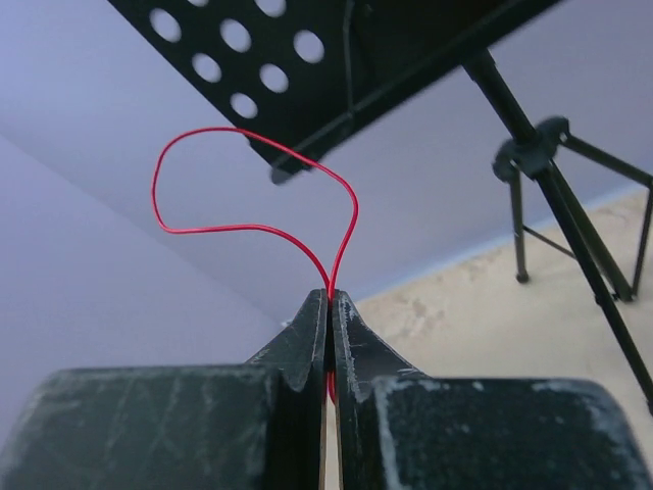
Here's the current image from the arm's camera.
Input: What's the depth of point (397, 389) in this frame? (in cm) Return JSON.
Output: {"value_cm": 3}
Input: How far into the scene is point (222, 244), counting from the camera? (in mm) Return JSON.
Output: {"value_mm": 912}
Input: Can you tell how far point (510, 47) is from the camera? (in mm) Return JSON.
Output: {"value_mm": 526}
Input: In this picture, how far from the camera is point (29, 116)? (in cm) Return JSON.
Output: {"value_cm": 74}
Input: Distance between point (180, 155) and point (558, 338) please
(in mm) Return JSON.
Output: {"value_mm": 698}
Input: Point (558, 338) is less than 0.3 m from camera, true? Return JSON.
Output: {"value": false}
